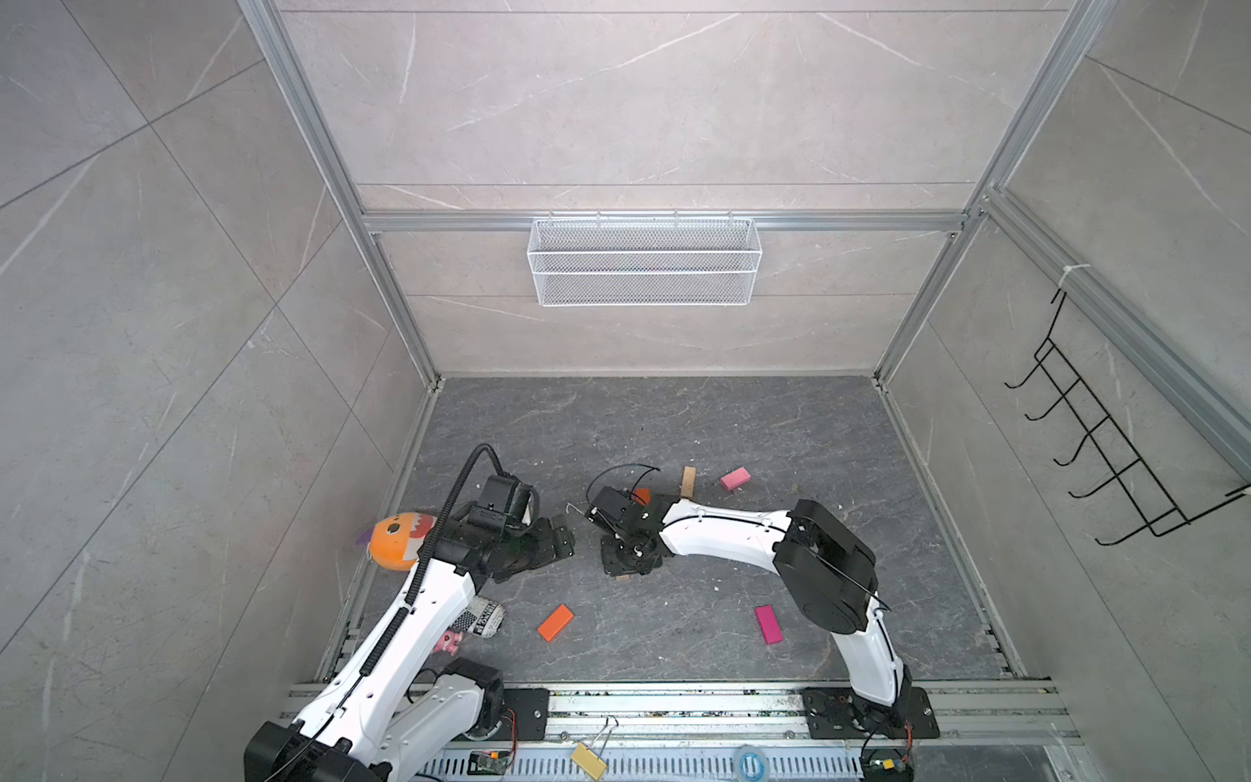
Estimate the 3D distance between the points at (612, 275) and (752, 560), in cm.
67.2
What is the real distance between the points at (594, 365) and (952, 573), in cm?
90.7
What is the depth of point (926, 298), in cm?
106.4
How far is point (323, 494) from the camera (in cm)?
82.7
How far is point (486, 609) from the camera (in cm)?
83.2
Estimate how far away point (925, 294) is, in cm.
106.2
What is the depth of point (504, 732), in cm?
73.1
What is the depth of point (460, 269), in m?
1.03
